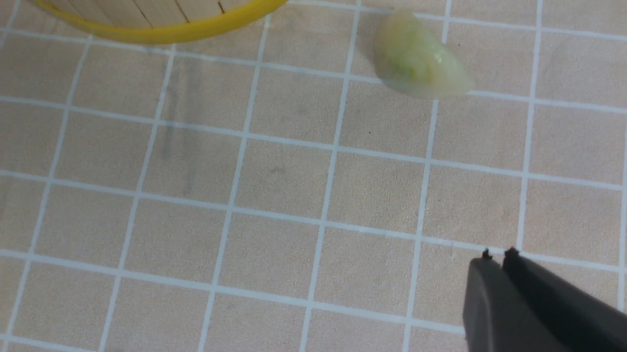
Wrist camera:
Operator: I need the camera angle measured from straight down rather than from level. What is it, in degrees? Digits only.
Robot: 13
